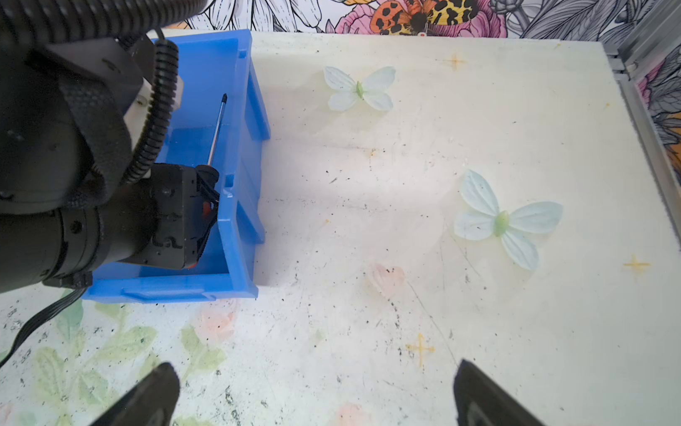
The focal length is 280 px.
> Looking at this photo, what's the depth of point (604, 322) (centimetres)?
Somewhere near 28.3 cm.
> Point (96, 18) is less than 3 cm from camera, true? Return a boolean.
False
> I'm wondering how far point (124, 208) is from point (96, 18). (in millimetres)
About 118 mm apart.
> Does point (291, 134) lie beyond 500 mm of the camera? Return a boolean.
False
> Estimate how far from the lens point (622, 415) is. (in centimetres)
Somewhere near 25.3 cm.
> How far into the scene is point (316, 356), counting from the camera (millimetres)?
Roughly 263 mm from the viewpoint.
